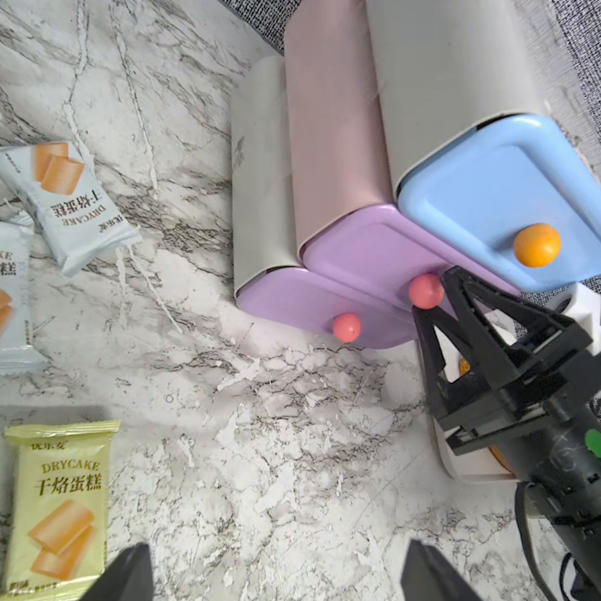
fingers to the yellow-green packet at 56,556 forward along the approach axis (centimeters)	6.3
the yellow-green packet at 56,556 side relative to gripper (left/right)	left
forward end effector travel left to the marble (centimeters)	15.9
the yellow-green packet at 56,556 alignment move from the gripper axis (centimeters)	10.1 to the left; 8.4 down
